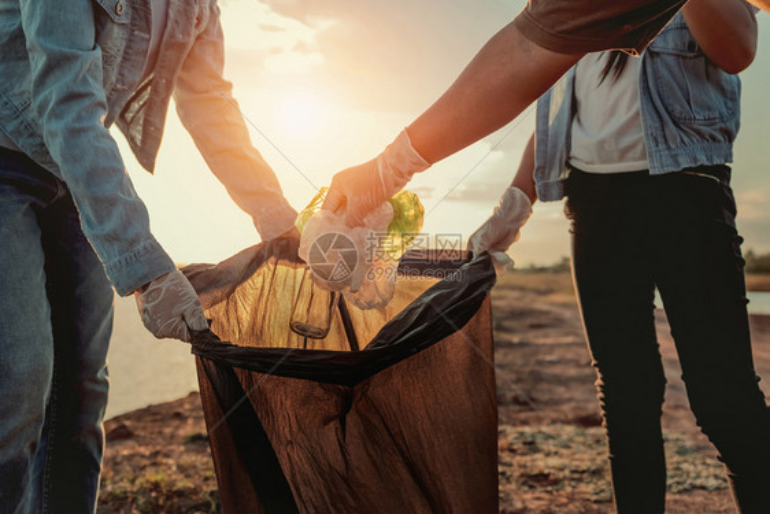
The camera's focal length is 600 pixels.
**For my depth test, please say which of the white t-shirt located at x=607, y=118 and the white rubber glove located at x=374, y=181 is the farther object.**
white t-shirt

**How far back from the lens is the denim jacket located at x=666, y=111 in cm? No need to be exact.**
116

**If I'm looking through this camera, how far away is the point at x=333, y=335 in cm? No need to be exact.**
116

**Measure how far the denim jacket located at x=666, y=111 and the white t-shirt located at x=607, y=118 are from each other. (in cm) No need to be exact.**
12

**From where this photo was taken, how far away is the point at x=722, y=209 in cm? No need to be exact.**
111

